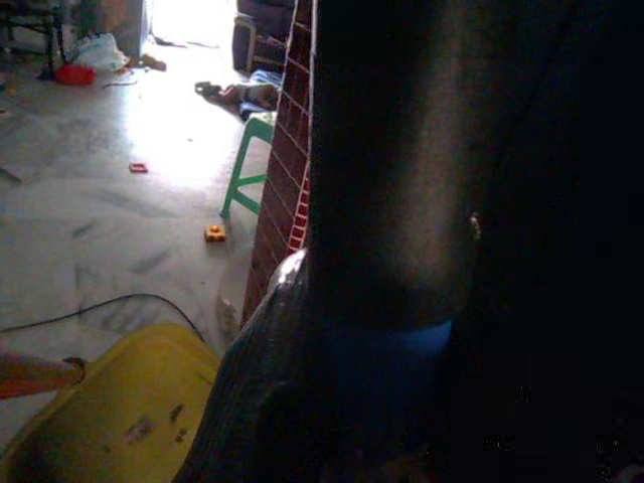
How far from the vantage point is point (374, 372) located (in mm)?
60

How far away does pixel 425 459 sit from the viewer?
0.219 feet

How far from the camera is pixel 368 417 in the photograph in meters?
0.06

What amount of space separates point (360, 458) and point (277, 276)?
0.03 metres

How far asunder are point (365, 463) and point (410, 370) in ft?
0.06

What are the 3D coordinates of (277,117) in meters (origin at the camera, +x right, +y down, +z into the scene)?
(-0.075, -0.204, 0.701)

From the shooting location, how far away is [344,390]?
0.203 feet

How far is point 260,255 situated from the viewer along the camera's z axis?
0.79 m

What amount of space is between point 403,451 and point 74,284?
126.8cm

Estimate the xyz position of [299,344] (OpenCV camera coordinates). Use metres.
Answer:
(-0.003, 0.016, 0.061)

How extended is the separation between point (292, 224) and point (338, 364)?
1.962 feet

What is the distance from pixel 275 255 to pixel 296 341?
0.67 m

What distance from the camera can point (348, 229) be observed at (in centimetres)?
5.6

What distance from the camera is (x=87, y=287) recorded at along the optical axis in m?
1.12

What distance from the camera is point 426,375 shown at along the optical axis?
6.2 cm

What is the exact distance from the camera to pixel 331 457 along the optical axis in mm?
64

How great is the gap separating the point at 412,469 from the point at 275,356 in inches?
1.20

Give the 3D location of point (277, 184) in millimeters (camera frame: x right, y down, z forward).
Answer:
(-76, -89, 711)
